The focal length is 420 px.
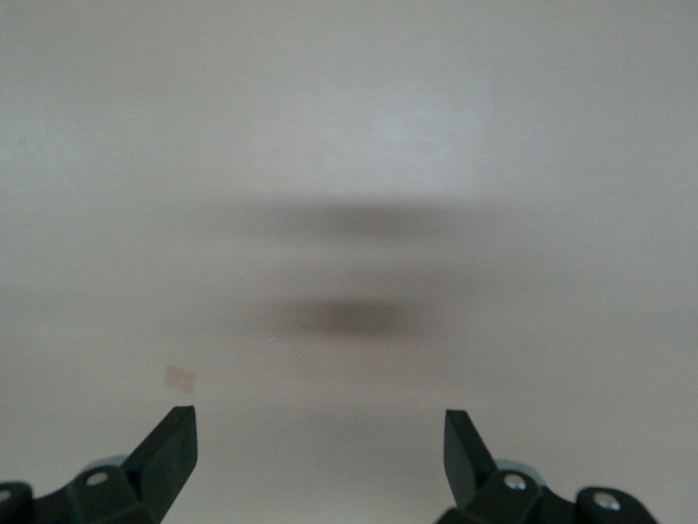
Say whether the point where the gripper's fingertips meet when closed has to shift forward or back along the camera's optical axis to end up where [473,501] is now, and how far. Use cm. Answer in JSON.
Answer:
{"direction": "back", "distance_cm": 6.7}

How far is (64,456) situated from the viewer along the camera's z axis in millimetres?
436

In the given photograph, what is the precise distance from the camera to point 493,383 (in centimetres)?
38.8

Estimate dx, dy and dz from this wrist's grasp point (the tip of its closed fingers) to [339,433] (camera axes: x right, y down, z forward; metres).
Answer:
(-0.001, 0.105, 0.245)

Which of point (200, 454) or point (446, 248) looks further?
point (200, 454)

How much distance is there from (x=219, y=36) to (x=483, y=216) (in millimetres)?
266

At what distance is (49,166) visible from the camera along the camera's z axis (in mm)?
376

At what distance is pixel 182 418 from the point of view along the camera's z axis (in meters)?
0.137

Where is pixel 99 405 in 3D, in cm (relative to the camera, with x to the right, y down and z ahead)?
(-25.3, 14.3, 42.1)

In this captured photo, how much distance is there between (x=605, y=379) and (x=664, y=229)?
0.140 meters

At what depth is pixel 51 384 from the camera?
1.378 ft

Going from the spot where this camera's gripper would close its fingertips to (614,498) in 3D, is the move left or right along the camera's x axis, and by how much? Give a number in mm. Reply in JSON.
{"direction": "right", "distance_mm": 70}

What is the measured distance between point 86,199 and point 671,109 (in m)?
0.502

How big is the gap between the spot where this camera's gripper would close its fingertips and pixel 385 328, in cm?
22.5

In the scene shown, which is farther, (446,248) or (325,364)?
(325,364)

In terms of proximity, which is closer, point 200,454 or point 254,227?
point 254,227

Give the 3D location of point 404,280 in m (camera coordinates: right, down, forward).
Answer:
(0.046, 0.014, 0.375)

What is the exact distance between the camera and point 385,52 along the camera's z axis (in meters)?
0.339

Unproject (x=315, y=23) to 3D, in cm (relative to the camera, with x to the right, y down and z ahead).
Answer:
(-2.9, -19.4, 33.9)

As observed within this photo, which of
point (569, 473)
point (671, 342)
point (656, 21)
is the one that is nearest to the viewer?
point (656, 21)

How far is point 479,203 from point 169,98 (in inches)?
10.96

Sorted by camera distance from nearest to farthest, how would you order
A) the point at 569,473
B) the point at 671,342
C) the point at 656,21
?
the point at 656,21 → the point at 671,342 → the point at 569,473

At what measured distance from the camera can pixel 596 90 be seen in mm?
334

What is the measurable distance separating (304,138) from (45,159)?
237 mm

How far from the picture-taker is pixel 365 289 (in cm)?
37.9

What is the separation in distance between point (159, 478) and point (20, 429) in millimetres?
439

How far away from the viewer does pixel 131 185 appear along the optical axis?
375mm
